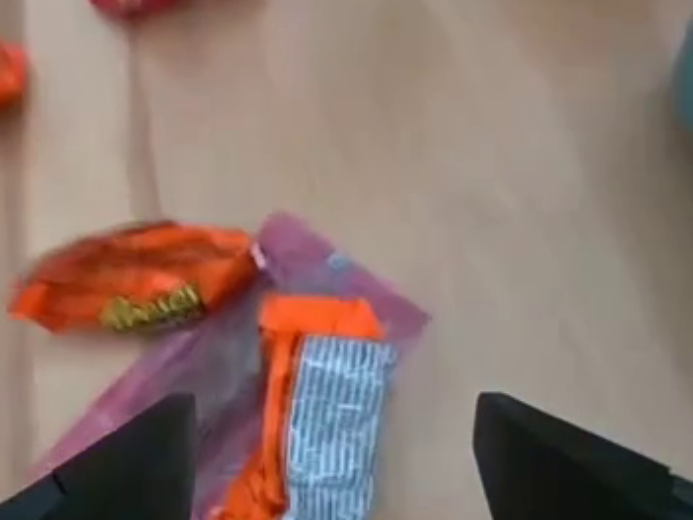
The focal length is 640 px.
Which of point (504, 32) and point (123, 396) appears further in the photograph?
point (504, 32)

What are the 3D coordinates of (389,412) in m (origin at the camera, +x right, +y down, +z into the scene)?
(0.012, 0.044, 0.186)

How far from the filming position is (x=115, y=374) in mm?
190

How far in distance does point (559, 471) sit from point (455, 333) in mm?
116

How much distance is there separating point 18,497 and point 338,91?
0.199 m

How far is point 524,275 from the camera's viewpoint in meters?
0.205

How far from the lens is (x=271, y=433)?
6.29 inches

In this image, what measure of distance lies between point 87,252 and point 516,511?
143mm

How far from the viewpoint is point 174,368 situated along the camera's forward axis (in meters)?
0.188

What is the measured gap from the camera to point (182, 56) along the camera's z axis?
0.821 ft

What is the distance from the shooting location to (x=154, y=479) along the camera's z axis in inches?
2.99

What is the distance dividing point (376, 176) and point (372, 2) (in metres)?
0.081

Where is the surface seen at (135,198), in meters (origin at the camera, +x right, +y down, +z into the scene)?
(-0.075, -0.022, 0.221)

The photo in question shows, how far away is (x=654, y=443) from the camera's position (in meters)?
0.182

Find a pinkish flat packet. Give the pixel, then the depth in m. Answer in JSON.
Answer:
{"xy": [338, 291], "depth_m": 0.201}

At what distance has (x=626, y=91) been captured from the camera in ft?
0.774

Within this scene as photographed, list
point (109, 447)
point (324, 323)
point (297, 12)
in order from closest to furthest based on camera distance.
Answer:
point (109, 447) → point (324, 323) → point (297, 12)

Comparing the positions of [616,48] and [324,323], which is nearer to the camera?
[324,323]
